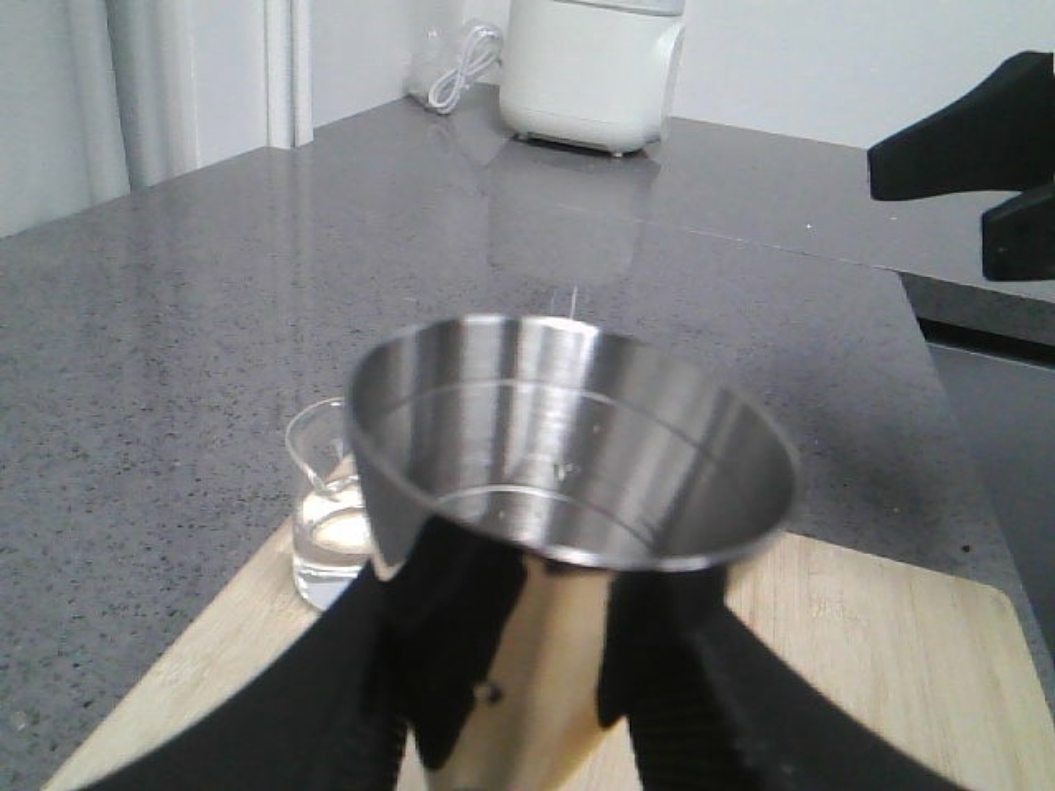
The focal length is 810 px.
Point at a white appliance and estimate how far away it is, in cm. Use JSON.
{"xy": [587, 65], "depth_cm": 92.9}
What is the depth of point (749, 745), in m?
0.072
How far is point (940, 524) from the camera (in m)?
0.395
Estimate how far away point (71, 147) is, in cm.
60.3
